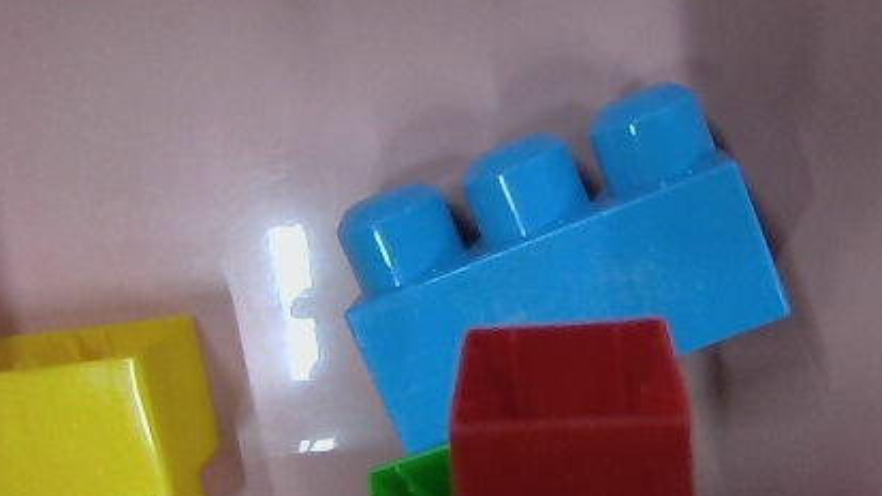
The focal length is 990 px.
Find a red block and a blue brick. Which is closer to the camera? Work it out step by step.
Red block: at (584, 383), depth ≈ 16.2 cm
Blue brick: at (669, 244), depth ≈ 22.2 cm
Comparison: 16.2 < 22.2
Closer to the camera: red block
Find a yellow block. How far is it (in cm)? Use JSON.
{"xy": [48, 437], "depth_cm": 23.5}
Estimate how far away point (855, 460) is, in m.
0.267
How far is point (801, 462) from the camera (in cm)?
26.8
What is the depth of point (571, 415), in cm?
16.3
